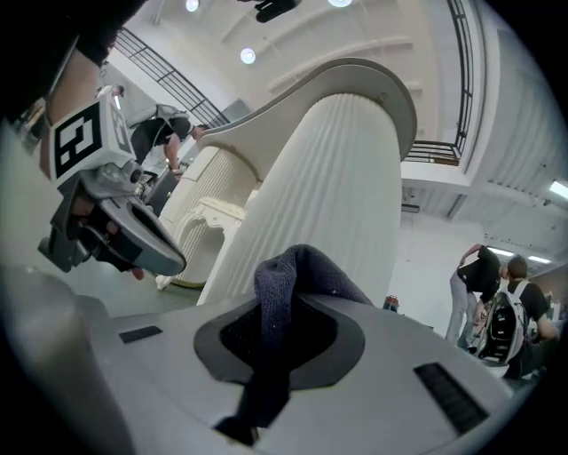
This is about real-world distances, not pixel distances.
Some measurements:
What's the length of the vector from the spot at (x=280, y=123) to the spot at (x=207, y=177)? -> Around 41.6 cm.
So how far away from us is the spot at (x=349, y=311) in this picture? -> Around 6.3 cm.
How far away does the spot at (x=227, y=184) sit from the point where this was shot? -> Around 62.3 cm.
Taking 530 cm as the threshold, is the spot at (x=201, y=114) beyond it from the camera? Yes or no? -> No.
